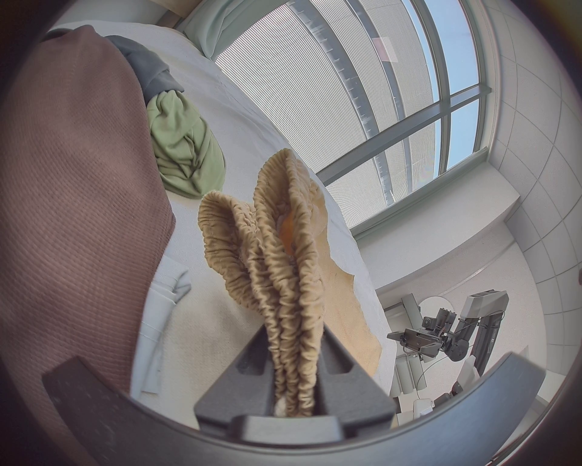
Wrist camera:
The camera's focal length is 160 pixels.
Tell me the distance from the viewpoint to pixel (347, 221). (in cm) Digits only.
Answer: 200.2
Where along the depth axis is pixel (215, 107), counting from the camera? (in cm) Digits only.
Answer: 26.4
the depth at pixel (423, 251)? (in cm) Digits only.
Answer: 160.1
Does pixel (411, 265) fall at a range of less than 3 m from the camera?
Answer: yes
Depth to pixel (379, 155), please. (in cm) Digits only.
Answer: 130.6
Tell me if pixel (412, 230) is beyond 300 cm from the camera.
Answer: no
